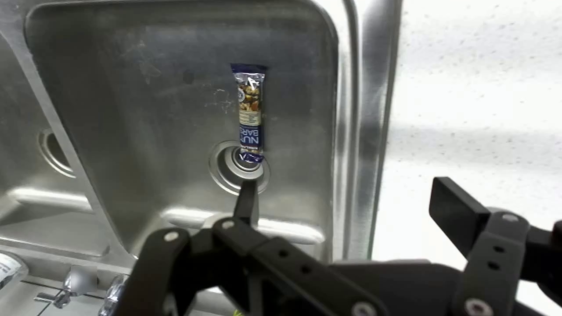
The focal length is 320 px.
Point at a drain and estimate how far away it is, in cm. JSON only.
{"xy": [233, 170], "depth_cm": 59.5}
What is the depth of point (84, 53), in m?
0.440
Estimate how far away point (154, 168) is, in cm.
59.1
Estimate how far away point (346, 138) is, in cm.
33.0
